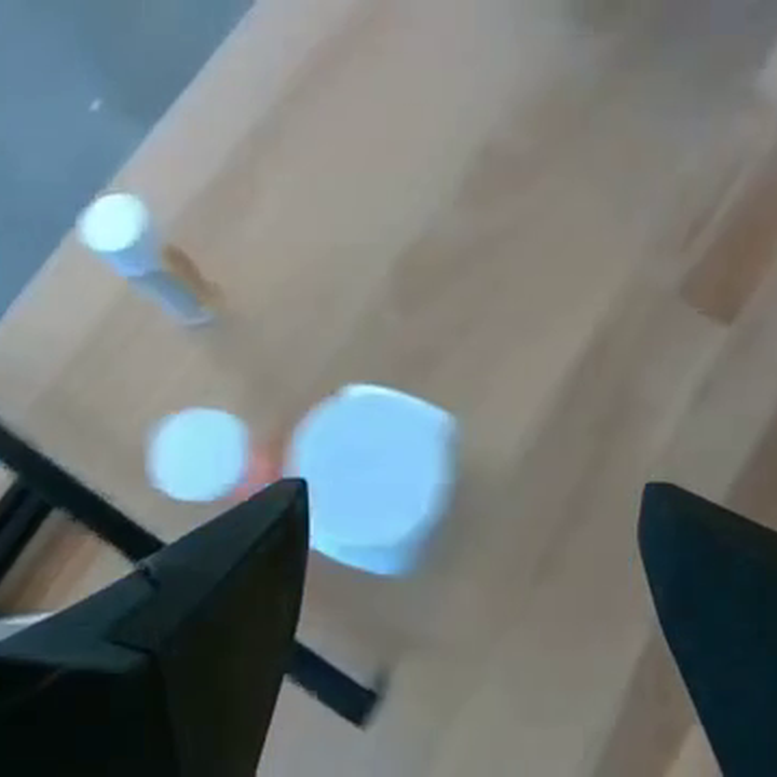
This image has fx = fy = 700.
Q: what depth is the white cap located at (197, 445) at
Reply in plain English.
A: I'd estimate 197 mm.
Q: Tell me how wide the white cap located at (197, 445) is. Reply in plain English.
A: Probably around 28 mm.
